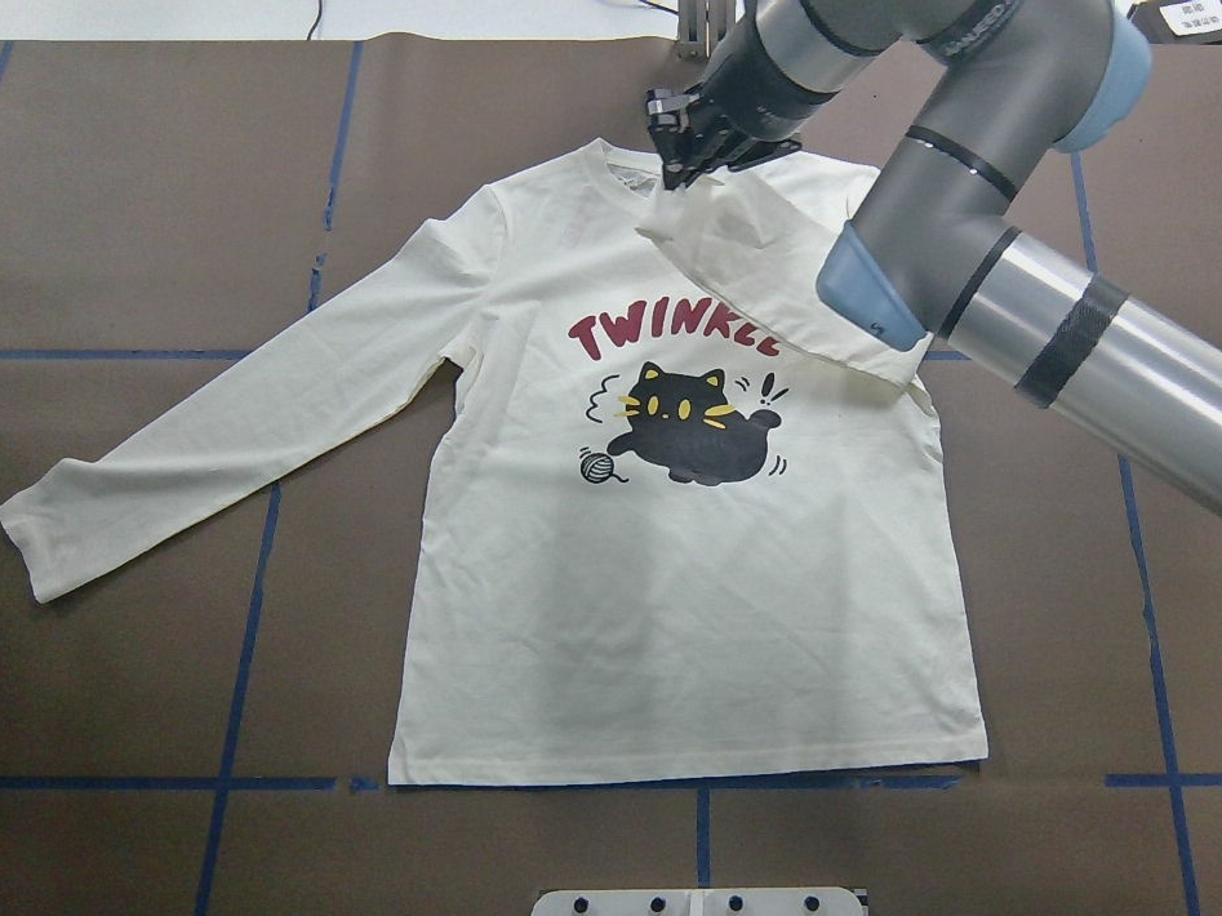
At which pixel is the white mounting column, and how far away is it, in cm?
(774, 907), 70.9 cm
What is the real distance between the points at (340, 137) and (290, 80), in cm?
11.1
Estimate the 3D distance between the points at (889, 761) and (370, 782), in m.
0.435
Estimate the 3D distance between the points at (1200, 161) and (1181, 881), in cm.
72.8
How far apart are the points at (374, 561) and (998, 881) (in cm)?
60.2
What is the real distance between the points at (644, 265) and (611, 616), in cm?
36.4
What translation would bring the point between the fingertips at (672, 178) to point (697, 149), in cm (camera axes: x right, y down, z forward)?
2.2, 0.1, -6.9
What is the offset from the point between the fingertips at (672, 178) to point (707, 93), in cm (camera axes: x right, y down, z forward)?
3.1, -1.5, -12.6
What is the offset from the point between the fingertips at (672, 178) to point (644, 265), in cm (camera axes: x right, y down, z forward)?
-4.3, 2.0, 21.7
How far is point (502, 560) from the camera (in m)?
0.822
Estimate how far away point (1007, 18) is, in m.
0.469
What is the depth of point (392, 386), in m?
0.884
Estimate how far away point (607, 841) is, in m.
0.738
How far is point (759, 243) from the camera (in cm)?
83.2
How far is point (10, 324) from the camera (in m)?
0.899
